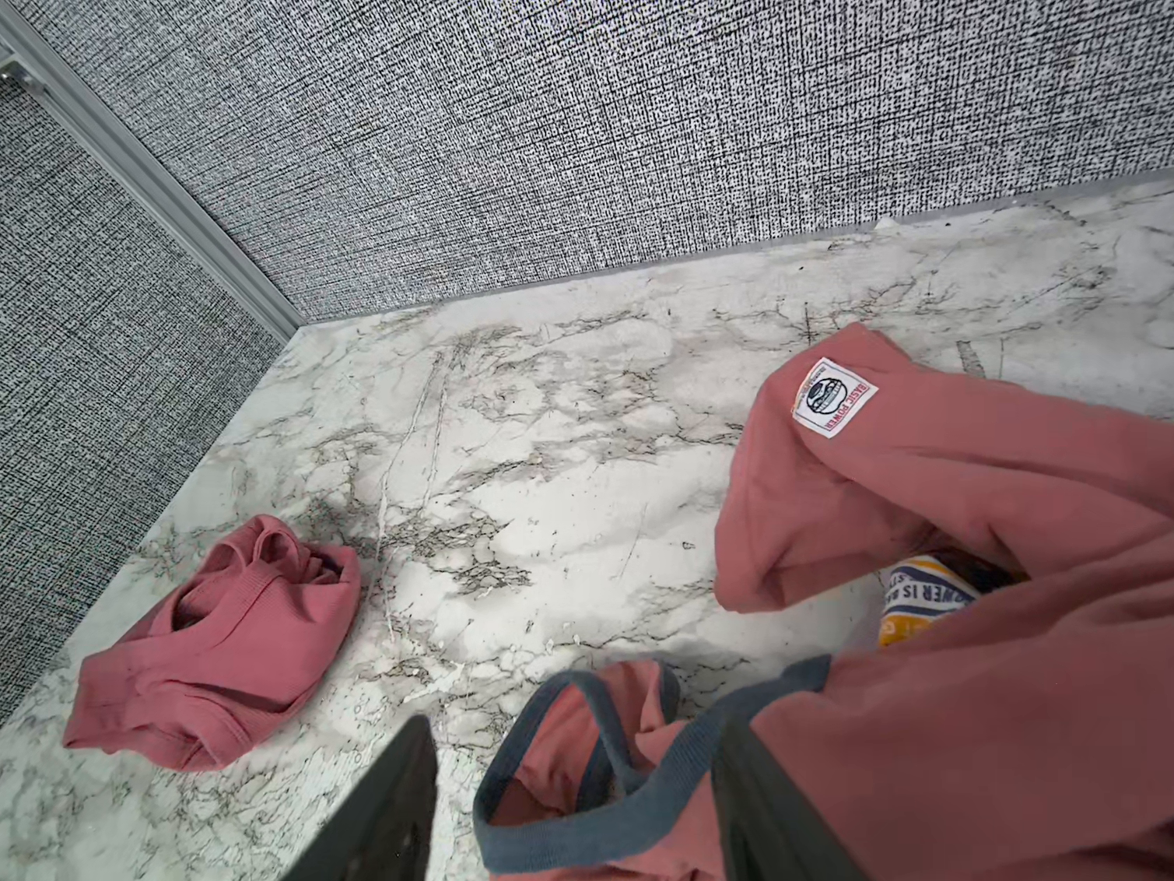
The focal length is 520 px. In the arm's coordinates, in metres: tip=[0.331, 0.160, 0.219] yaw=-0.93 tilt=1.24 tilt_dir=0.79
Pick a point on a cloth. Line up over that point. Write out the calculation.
Cloth: pixel (222, 658)
Where the gripper would land: (695, 830)
Offset right in the picture ≈ -0.314 m
Offset up in the picture ≈ 0.117 m
Picture right, in the arm's axes = (cos(yaw), sin(yaw)) = (cos(-0.93), sin(-0.93)) = (0.598, -0.802)
Picture up, in the arm's axes = (-sin(yaw), cos(yaw)) = (0.802, 0.598)
Move = offset right × picture right + offset up × picture up = -0.314 × (0.598, -0.802) + 0.117 × (0.802, 0.598) = (-0.094, 0.322) m
Target = tip + move = (0.331, 0.160) + (-0.094, 0.322) = (0.237, 0.482) m
Distance to move = √((-0.094)² + 0.322²) = 0.335 m
Lined up before moving (within 0.02 m)? 0.335 ≥ 0.02, so no
